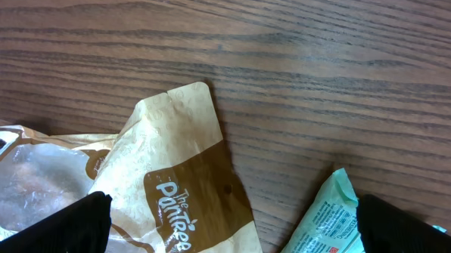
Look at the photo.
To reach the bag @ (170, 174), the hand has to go left.
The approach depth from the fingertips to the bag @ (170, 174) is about 2.1 inches.
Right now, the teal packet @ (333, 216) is 3.5 inches from the gripper tips.
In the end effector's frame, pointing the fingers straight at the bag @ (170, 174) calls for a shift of 1.7 inches left and 1.0 inches down.
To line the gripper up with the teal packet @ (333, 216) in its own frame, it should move 2.3 inches right and 2.0 inches down.
